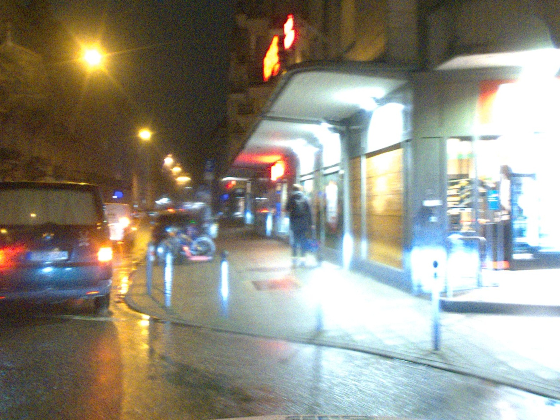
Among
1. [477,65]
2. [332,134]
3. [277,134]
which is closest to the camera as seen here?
[477,65]

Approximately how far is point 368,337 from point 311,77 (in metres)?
4.46

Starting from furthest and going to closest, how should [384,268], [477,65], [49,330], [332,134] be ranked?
[332,134] > [384,268] > [477,65] > [49,330]

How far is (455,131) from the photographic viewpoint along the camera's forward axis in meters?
8.88

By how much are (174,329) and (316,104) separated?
575 centimetres

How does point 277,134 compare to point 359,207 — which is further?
point 277,134

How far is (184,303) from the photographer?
9374mm

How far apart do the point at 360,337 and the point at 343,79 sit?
439cm

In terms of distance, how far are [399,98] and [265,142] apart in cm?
915

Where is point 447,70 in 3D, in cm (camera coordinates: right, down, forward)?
(266, -211, 888)

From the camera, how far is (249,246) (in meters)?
23.2

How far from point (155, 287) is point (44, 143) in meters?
40.0

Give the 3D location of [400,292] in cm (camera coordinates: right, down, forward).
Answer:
(206, 134, 957)

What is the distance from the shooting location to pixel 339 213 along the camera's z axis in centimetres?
1430

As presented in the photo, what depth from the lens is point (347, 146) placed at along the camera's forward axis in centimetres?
1312

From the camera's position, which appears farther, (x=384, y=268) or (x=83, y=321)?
(x=384, y=268)

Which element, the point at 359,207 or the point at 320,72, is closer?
the point at 320,72

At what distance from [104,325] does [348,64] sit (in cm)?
525

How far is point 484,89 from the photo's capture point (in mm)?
8762

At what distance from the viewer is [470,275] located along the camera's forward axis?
29.0 ft

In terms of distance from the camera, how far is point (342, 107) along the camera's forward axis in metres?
11.9

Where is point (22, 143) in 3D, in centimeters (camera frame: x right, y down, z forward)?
(-1890, -466, 4222)

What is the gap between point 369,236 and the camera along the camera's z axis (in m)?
11.9
